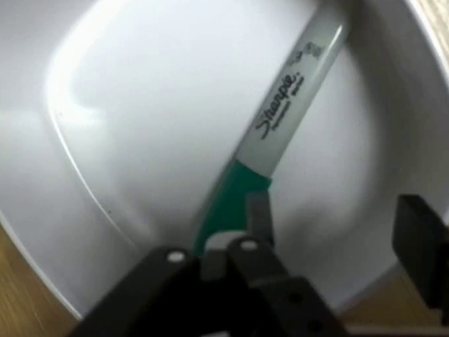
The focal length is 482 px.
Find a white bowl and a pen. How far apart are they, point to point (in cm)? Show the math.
White bowl: at (141, 91), depth ~ 24.1 cm
Pen: at (282, 108), depth ~ 22.1 cm
Offset across the image ~ 6.9 cm
Depth offset = 24.1 - 22.1 = 2.0 cm
Total distance = sqrt(offset across the image**2 + depth offset**2) = sqrt(6.9**2 + 2.0**2) = 7.2 cm
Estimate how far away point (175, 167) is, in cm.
24.5
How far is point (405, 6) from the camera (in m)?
0.203
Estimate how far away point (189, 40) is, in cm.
23.3
